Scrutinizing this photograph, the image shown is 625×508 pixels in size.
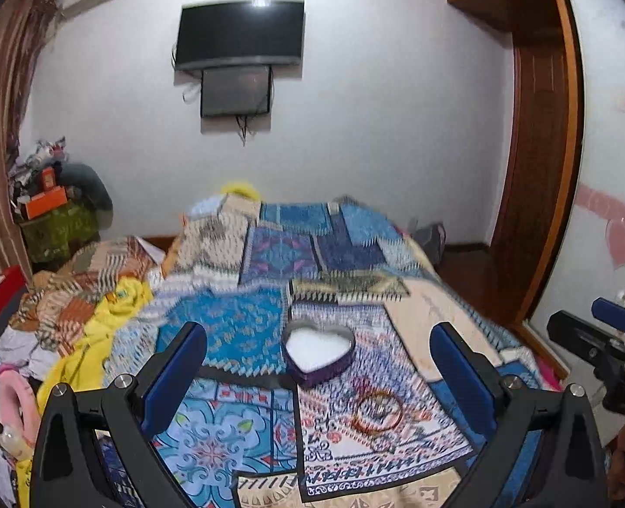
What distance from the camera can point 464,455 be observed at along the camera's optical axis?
6.90 inches

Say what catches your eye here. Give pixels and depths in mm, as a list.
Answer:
- heart box (319, 354): 336 mm

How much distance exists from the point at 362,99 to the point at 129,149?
1.497 meters

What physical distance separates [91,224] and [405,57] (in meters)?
2.341

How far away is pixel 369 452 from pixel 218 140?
1.598 meters

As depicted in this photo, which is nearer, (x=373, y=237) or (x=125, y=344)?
(x=125, y=344)

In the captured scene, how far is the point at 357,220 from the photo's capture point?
0.938m

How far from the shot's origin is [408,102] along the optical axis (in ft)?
4.807

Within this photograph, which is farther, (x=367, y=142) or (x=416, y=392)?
(x=367, y=142)

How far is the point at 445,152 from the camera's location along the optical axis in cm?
166.0

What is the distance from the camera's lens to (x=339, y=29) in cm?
119.3

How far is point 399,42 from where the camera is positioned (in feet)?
4.141

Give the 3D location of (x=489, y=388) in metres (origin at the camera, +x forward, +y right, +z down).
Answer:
(0.063, 0.055, 0.043)

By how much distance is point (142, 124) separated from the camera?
125.3 cm

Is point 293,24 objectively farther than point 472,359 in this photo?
Yes

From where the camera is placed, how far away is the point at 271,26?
108.7 centimetres

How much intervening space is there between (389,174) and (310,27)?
1.100 m

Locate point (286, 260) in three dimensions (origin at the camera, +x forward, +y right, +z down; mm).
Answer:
(722, -71, 16)
